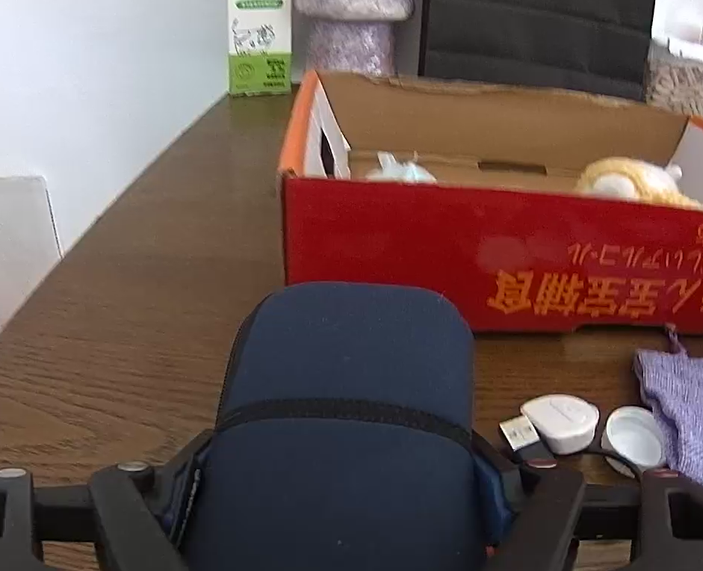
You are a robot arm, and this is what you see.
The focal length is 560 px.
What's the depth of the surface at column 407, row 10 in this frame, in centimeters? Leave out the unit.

56.3

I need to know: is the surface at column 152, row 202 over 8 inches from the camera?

yes

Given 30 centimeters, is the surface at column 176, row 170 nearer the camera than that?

no

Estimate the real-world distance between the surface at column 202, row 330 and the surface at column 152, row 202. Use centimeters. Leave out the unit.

15.6

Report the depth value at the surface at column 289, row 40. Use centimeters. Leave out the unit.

59.6

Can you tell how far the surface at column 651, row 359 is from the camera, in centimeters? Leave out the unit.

22.3

